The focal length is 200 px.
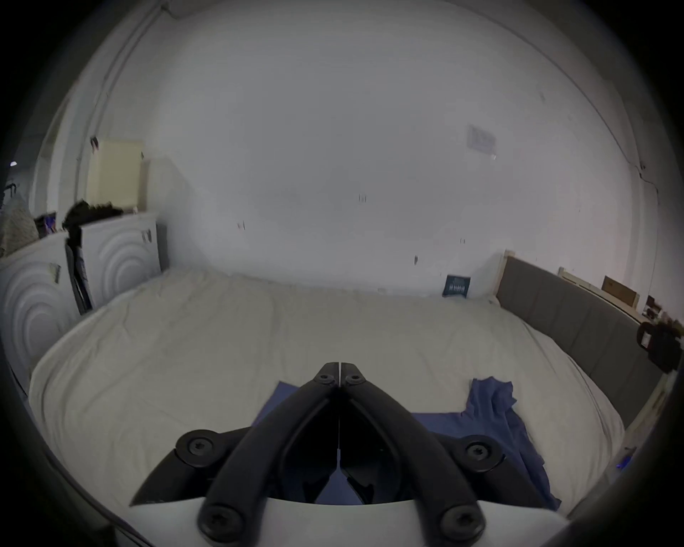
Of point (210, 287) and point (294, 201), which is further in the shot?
point (294, 201)

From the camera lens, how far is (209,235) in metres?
1.03

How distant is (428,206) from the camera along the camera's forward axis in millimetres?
979

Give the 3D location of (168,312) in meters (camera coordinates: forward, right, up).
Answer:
(0.537, -0.613, -0.135)

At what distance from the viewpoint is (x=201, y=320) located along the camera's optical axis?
1.807 ft

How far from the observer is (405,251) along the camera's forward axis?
3.457 ft

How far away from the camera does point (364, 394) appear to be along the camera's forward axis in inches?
3.01

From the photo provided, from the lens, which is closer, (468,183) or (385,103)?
(385,103)

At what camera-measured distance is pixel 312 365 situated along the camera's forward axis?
0.47m

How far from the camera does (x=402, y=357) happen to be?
0.54 m

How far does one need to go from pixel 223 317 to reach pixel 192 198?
87.6 centimetres

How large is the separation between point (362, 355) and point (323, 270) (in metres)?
0.63

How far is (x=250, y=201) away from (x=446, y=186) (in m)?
1.06

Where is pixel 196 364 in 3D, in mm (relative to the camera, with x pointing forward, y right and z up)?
(382, -356, -220)

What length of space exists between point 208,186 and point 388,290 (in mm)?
1215

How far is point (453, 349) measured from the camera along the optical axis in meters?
0.57

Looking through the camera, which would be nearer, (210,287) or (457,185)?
(210,287)

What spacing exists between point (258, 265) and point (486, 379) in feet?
3.78

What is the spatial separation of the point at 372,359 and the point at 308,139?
1025 mm

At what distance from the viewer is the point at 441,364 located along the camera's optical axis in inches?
19.96

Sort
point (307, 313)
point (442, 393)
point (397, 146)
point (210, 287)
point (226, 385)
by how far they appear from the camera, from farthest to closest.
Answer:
point (397, 146) > point (210, 287) > point (307, 313) > point (442, 393) > point (226, 385)

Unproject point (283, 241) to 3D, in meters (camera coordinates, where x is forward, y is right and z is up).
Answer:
(1.042, -0.316, 0.178)

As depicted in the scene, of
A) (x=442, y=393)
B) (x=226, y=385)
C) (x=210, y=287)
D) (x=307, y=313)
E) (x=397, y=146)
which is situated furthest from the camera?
(x=397, y=146)
